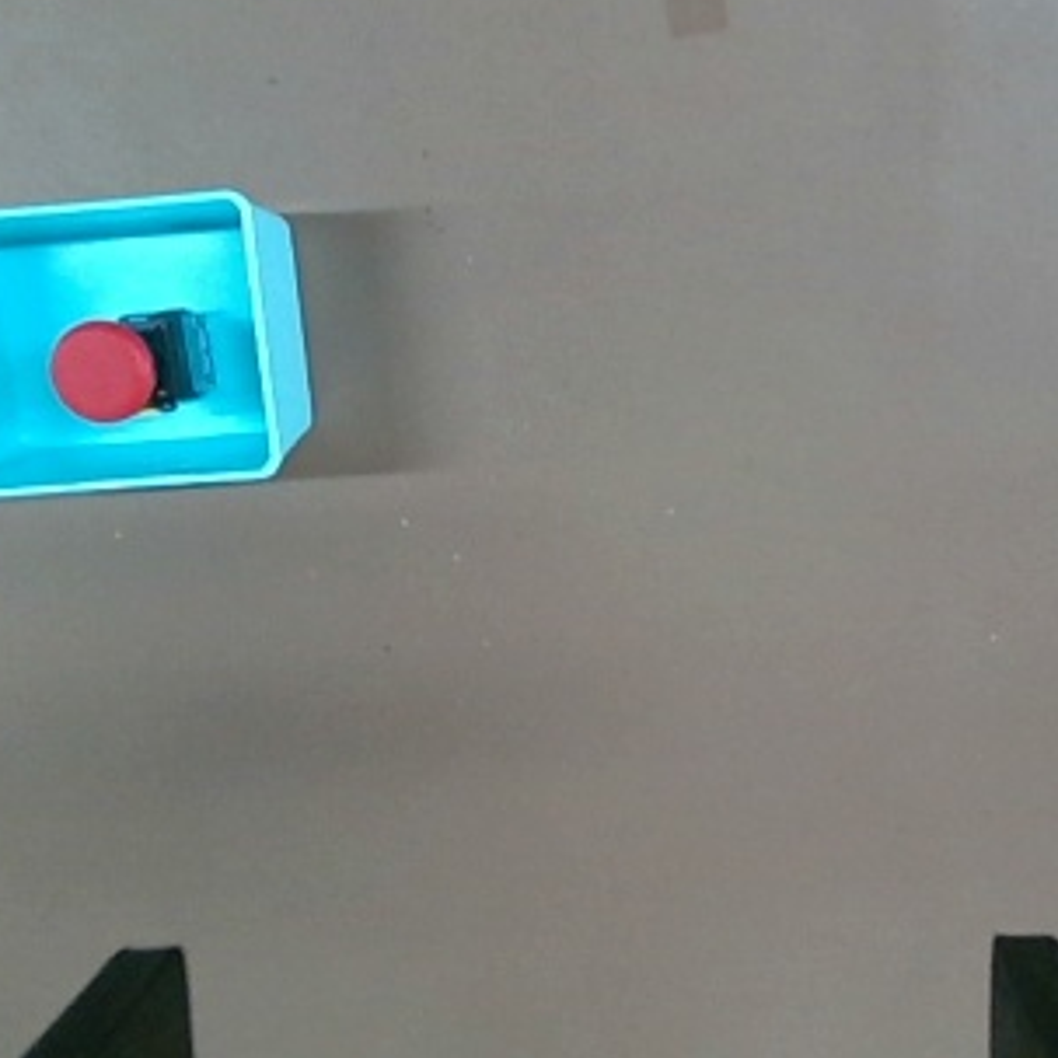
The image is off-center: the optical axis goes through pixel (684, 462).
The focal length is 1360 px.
> What are the coordinates, in m, of the red button in a camera-centered frame with axes x right, y down, z forward?
(-0.214, -0.037, 0.497)
